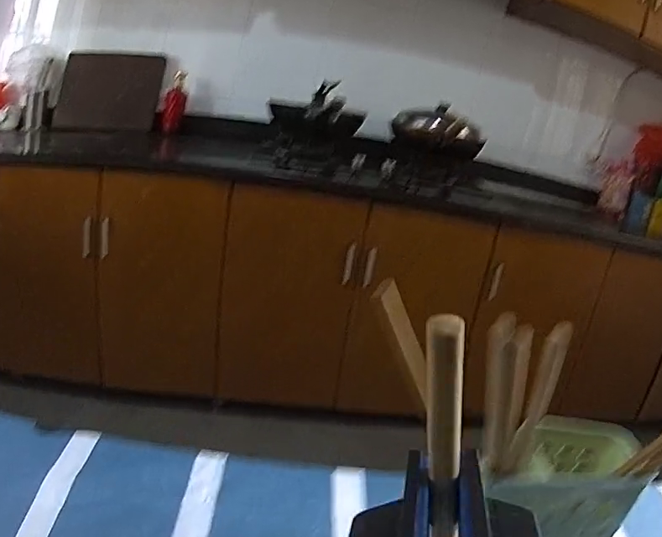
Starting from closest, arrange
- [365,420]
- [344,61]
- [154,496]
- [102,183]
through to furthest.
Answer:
[154,496], [102,183], [365,420], [344,61]

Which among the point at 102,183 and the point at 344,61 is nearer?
the point at 102,183

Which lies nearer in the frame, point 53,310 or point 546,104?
point 53,310

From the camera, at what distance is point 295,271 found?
1.449 metres

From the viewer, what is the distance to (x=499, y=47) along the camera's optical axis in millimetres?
1818

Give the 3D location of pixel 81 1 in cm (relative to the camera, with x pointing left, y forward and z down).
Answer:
(103.6, 167.4, -106.8)

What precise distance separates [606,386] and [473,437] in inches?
21.00

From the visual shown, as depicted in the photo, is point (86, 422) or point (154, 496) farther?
point (86, 422)

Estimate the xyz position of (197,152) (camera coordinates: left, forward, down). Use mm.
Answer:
(409, 1498, -351)

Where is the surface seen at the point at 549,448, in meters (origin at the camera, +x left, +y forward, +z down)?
(-0.156, 0.333, 0.130)

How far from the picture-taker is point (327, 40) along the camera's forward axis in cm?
179.0

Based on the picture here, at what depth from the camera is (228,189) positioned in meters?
1.367

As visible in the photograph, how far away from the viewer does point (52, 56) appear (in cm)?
169.9

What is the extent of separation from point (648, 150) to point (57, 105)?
2.366 metres

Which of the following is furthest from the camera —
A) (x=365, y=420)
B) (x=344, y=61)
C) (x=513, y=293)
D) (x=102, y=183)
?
(x=344, y=61)

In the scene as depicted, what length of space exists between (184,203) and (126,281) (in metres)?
0.287

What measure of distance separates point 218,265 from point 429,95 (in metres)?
1.026

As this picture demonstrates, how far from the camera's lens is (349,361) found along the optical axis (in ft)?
5.072

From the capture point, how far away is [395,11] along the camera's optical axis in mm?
1766

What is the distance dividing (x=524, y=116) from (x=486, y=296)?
2.826 feet

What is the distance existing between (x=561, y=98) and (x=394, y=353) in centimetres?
125.7

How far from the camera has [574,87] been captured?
1865 millimetres

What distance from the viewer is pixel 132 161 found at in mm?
1330
